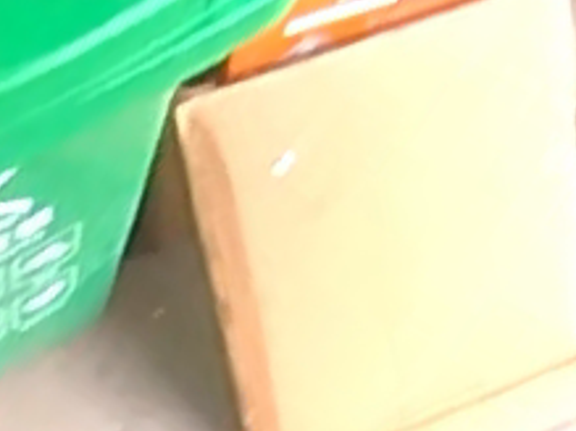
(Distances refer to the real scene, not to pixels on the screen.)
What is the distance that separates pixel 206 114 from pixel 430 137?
14.5 centimetres

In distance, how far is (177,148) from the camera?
865 mm

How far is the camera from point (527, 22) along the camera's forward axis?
0.927 m

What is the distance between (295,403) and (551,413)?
183 mm

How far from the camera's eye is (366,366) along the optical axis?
92.6 cm

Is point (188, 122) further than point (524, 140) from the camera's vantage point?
No

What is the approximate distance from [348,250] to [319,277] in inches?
0.94

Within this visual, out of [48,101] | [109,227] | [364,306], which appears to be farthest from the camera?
[364,306]

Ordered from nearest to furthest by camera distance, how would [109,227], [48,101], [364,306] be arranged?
[48,101] < [109,227] < [364,306]

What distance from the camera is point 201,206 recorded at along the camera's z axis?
2.874 feet

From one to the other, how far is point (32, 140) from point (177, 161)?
306mm

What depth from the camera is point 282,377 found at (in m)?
0.912

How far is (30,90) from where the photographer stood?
1.817 ft

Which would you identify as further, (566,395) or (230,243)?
(566,395)

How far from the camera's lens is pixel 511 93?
937 millimetres

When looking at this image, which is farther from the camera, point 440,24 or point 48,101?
point 440,24

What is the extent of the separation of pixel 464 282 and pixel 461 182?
2.42 inches

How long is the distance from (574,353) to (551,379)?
0.081ft

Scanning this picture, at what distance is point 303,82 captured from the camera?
880 mm

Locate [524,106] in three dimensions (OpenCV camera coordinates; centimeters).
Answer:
(14.4, -6.7, 94.3)

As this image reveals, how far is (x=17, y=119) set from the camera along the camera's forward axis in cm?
55.8

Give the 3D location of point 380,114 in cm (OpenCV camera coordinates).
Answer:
(5.4, -6.0, 90.2)

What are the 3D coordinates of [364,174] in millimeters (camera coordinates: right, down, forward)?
(45, -24, 903)
